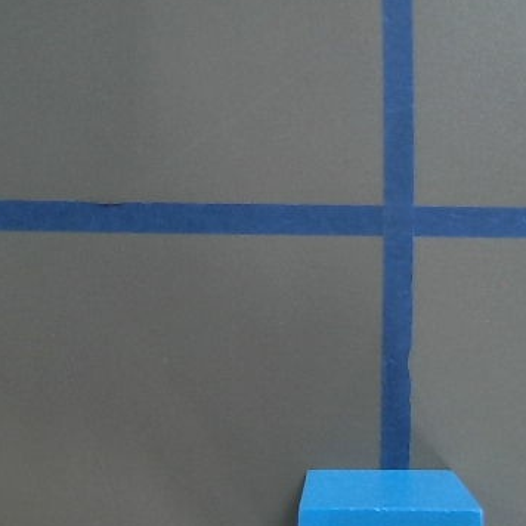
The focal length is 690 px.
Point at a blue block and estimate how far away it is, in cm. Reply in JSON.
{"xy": [345, 503], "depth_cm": 18.5}
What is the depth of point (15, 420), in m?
0.225
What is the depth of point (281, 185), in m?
0.225
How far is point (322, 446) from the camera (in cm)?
22.7
